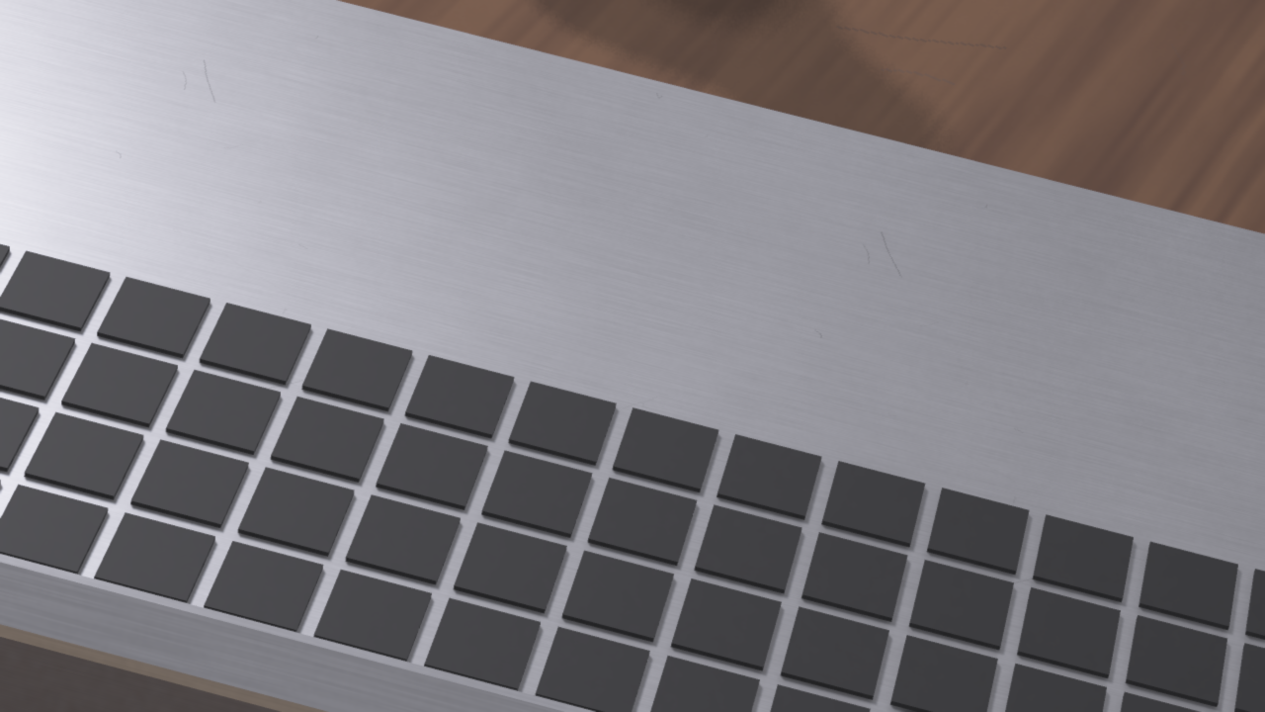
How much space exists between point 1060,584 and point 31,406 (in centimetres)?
18.2

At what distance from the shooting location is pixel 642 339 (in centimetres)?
67.8

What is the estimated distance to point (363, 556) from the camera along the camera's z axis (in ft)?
2.06

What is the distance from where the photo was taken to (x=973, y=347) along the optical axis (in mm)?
689

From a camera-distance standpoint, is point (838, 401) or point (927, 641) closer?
point (927, 641)

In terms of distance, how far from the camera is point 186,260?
0.68 metres

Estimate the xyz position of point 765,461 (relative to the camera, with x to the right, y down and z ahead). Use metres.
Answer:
(0.024, 0.019, 0.657)

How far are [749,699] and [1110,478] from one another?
0.09 m

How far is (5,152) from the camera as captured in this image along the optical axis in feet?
2.27

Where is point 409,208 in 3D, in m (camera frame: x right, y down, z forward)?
(-0.042, -0.028, 0.697)

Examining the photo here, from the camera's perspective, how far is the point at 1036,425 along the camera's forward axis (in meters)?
0.68

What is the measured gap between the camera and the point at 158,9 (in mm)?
730

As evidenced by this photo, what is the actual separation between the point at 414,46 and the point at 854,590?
16.2 cm

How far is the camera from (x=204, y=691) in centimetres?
36.3

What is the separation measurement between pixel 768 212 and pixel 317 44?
9.6 centimetres

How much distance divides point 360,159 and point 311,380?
64mm

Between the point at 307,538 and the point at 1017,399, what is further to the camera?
the point at 1017,399

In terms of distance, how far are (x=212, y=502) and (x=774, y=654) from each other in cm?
9.9

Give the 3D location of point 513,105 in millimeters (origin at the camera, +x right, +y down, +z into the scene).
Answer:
(-23, -49, 724)

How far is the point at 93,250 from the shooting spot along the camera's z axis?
67.5 centimetres

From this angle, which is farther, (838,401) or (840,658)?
(838,401)
